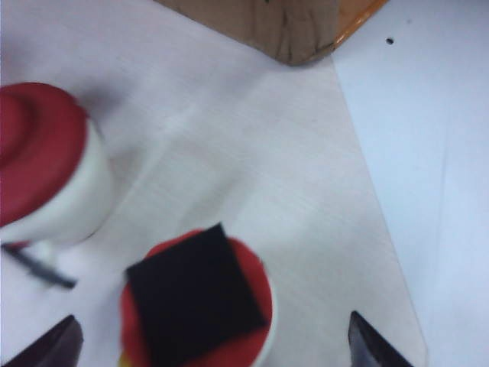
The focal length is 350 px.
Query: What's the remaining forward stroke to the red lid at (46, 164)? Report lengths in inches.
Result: 1.8 in
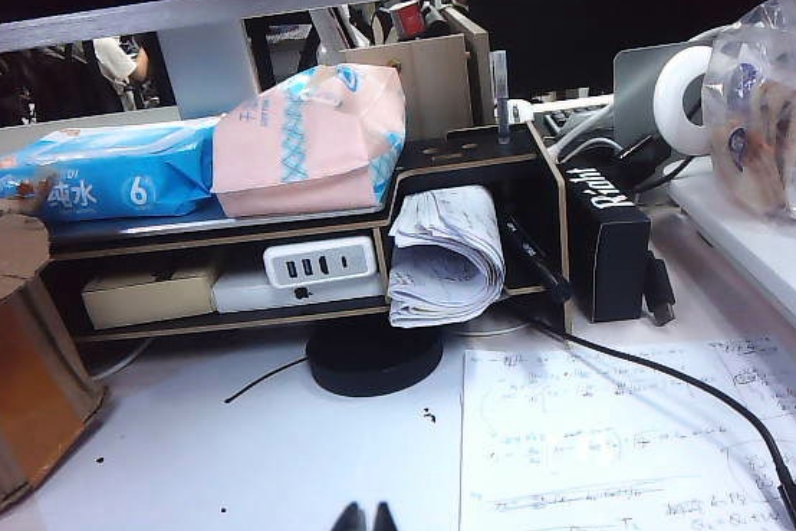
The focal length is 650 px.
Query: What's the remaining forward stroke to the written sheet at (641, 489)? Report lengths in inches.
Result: 6.6 in
